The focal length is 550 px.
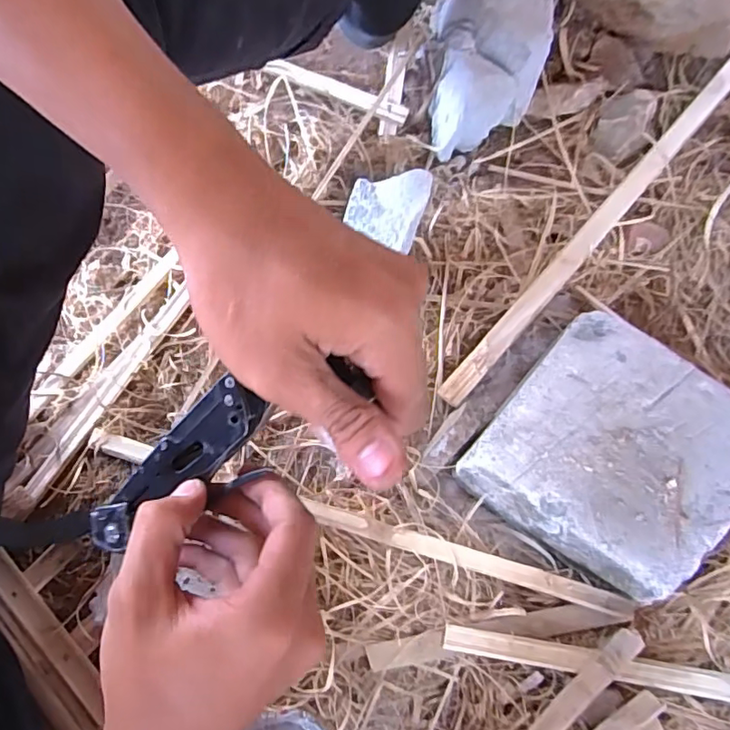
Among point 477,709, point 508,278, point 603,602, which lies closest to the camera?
point 477,709

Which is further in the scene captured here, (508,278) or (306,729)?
(508,278)

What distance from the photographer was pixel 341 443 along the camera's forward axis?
0.20m

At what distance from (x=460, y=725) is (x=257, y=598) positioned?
363mm

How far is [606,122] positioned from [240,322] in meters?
0.67

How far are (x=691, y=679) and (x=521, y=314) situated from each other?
0.37 metres

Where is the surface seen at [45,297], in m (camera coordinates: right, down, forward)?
(-0.200, -0.041, 0.326)

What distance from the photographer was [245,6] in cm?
39.4

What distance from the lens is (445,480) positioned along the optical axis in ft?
1.89

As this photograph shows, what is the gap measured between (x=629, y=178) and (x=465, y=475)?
38.9 cm

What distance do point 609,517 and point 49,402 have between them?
52.7 centimetres

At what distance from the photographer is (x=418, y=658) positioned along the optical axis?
46.3 cm

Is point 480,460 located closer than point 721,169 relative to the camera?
Yes

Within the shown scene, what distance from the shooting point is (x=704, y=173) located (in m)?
0.73

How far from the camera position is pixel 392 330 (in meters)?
0.20

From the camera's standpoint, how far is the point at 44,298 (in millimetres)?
325

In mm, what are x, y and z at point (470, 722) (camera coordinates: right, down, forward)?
(91, 314, 458)

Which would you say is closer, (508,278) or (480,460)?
(480,460)

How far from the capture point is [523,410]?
0.52 m

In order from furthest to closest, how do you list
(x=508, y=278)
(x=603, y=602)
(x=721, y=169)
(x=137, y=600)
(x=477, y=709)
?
1. (x=721, y=169)
2. (x=508, y=278)
3. (x=603, y=602)
4. (x=477, y=709)
5. (x=137, y=600)

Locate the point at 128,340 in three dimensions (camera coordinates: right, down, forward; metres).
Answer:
(-0.251, -0.023, 0.554)

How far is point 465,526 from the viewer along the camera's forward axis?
1.714ft

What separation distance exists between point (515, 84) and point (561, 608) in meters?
0.55
